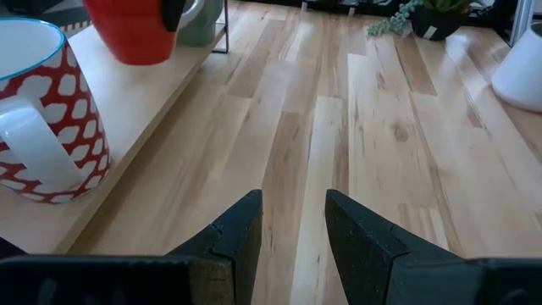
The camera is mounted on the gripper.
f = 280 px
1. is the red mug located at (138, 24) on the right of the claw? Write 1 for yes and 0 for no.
0
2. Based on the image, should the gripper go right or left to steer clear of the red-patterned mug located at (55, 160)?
Right.
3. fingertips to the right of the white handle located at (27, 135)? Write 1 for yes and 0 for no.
1
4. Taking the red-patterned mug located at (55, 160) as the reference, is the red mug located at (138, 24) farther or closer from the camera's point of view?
Farther.
